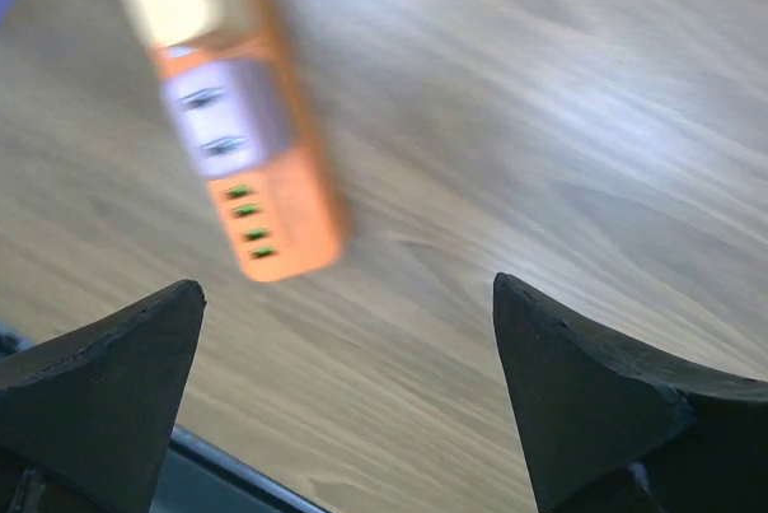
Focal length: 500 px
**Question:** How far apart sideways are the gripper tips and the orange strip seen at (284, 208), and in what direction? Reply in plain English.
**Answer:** 3.1 centimeters to the left to line up with the orange strip seen at (284, 208).

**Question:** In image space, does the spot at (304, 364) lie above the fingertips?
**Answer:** No.

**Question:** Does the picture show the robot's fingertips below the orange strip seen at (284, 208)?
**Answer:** Yes.

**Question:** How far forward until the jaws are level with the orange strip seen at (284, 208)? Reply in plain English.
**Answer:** 7.2 centimeters in the pointing direction.

